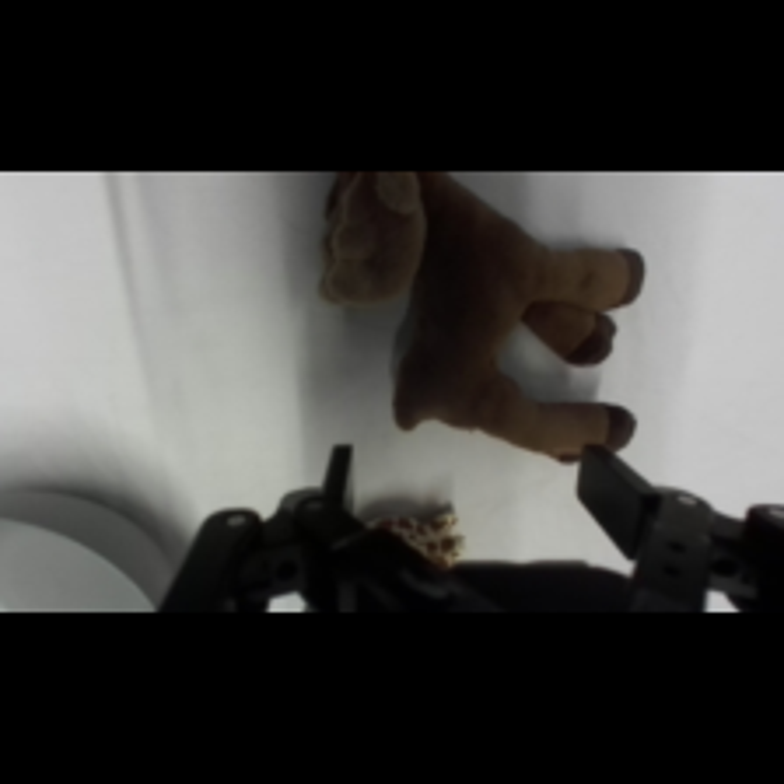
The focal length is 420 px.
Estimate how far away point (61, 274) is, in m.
0.22
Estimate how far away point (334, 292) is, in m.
0.18
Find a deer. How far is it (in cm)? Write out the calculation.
Location: (481, 323)
Opposite edges: (458, 425), (501, 216)
Span in pixels = √((501 − 458)² + (425 − 216)²) = 213 px
Real span ≈ 10.0 cm
Depth = focal length × real span / span in pixels = 420 × 10.0 / 213 = 19.7 cm
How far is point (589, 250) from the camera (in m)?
0.21
